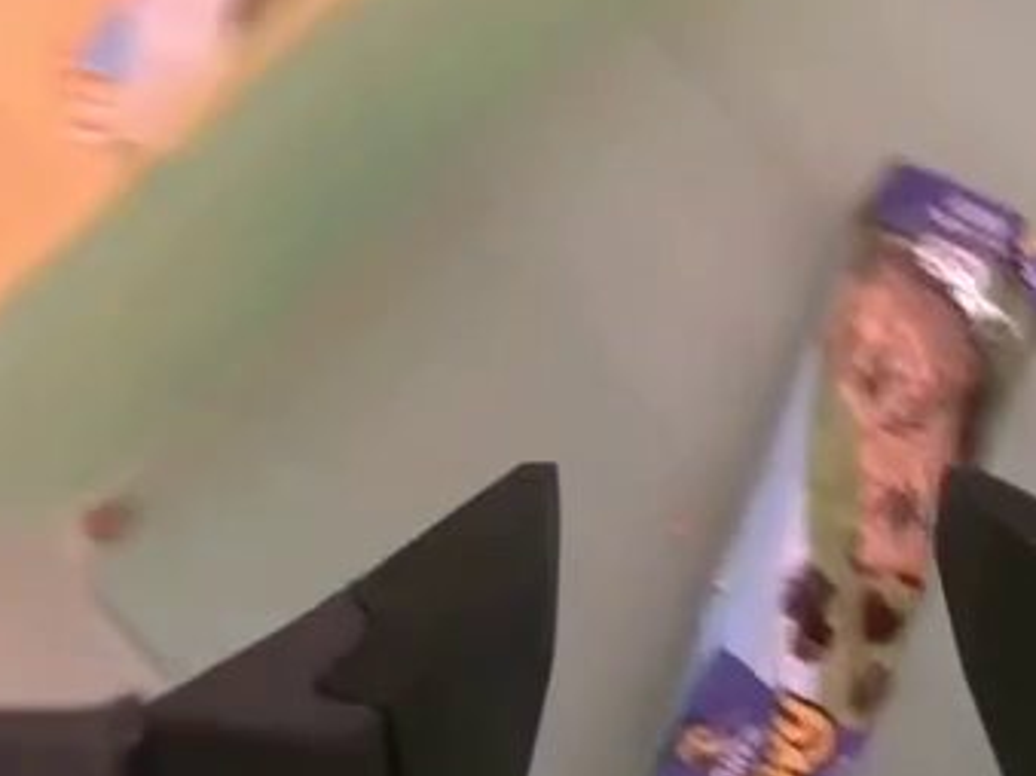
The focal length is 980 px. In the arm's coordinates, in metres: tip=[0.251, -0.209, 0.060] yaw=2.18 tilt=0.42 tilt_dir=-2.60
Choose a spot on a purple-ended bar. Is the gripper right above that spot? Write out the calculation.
Purple-ended bar: at (857, 560)
Spot straight below the gripper: (701, 497)
Error right in the picture ≈ 0.024 m
Error up in the picture ≈ -0.009 m
Picture right, in the arm's axes = (cos(yaw), sin(yaw)) = (cos(2.18), sin(2.18)) = (-0.572, 0.820)
Picture up, in the arm's axes = (-sin(yaw), cos(yaw)) = (-0.820, -0.572)
Move = error right × picture right + error up × picture up = 0.024 × (-0.572, 0.820) + (-0.009) × (-0.820, -0.572) = (-0.006, 0.025) m
Target = tip + move = (0.251, -0.209) + (-0.006, 0.025) = (0.245, -0.184) m
Length of the move = √((-0.006)² + 0.025²) = 0.026 m
Lined up (within 0.02 m)? 0.026 ≥ 0.02, so no
